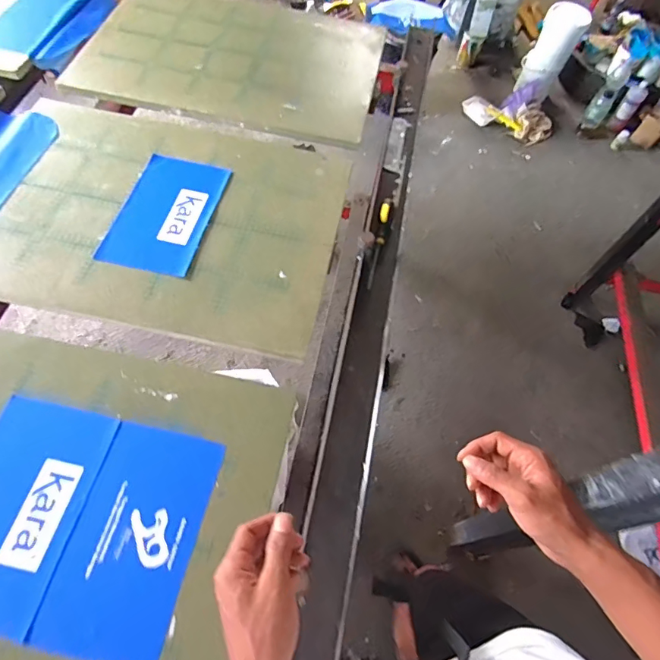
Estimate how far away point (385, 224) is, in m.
0.799
